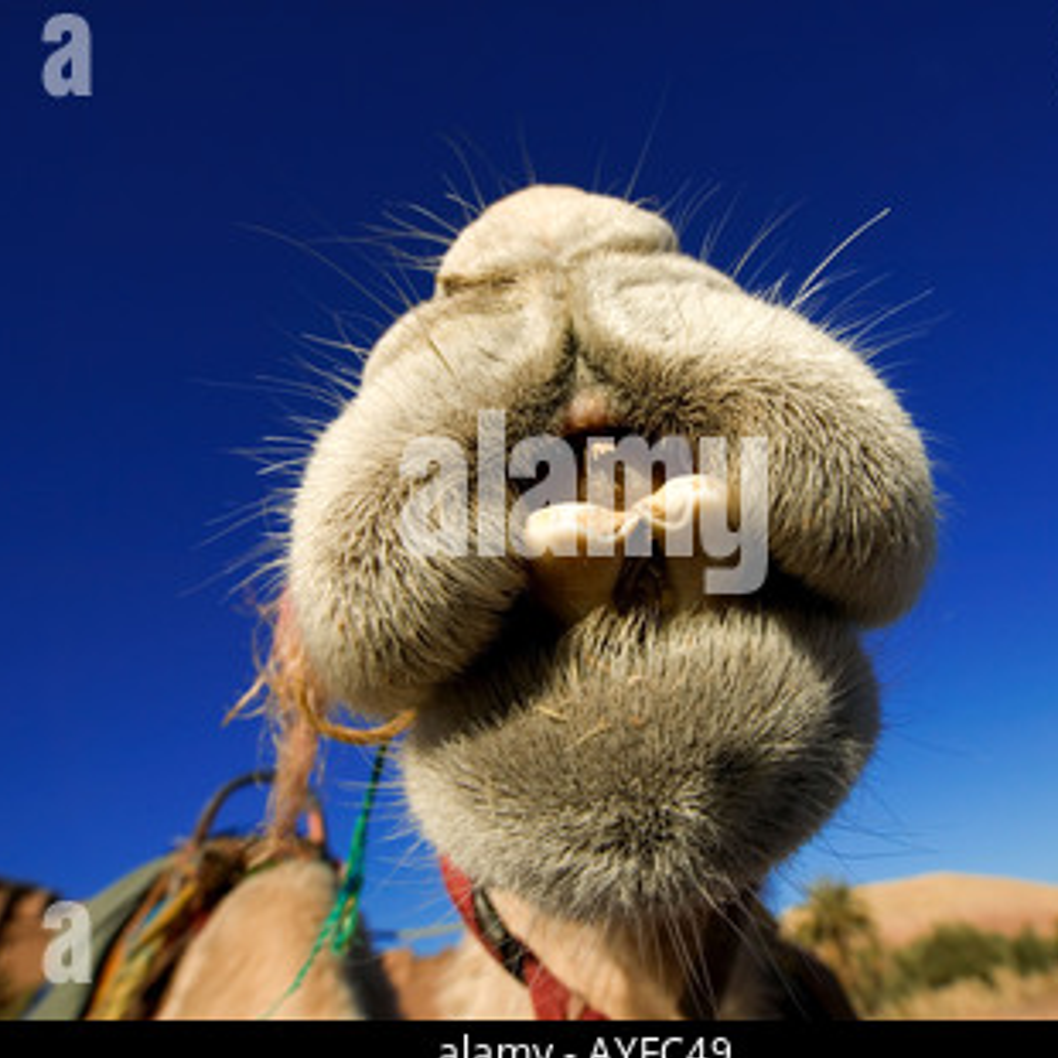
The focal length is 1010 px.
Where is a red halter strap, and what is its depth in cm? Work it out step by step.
Pixel: (513, 950)
Opposite edges: (438, 861), (575, 1018)
Span in the image = √((575 - 438)² + (1018 - 861)²) = 208 px
Real span ≈ 12.0 cm
Depth = focal length × real span / span in the image = 1010 × 12.0 / 208 = 58.3 cm
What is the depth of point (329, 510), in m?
0.402
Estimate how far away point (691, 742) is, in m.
0.371
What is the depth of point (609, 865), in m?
0.372
